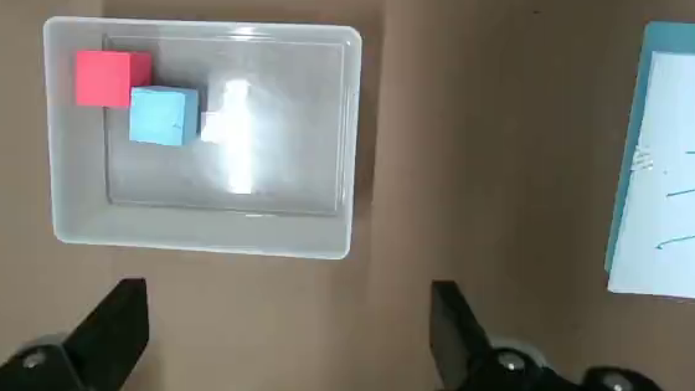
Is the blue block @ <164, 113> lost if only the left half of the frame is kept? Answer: No
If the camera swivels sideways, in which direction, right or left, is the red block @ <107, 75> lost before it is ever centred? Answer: Right
